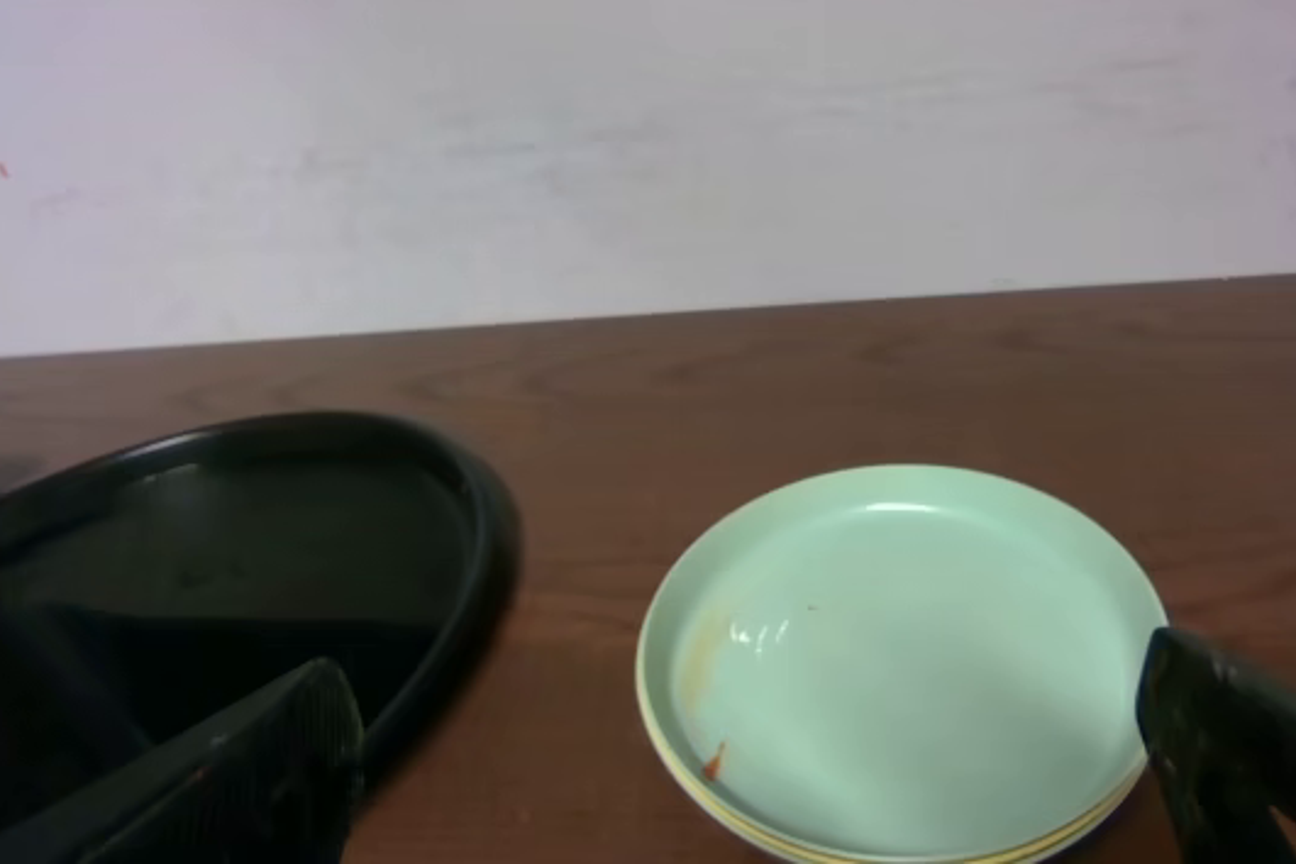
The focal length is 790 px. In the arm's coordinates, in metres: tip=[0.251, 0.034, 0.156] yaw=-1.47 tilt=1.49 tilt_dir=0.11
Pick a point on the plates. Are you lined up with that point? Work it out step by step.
Plates: at (899, 645)
Going straight down, the gripper lands: below the picture
Offset right in the picture ≈ 0.048 m
Offset up in the picture ≈ 0.158 m
Picture right, in the arm's axes = (cos(yaw), sin(yaw)) = (cos(-1.47), sin(-1.47)) = (0.101, -0.995)
Picture up, in the arm's axes = (-sin(yaw), cos(yaw)) = (0.995, 0.101)
Move = offset right × picture right + offset up × picture up = 0.048 × (0.101, -0.995) + 0.158 × (0.995, 0.101) = (0.162, -0.032) m
Goal = tip + move = (0.251, 0.034) + (0.162, -0.032) = (0.413, 0.002) m
Length of the move = √(0.162² + (-0.032)²) = 0.165 m
Lined up (within 0.02 m)? 0.165 ≥ 0.02, so no
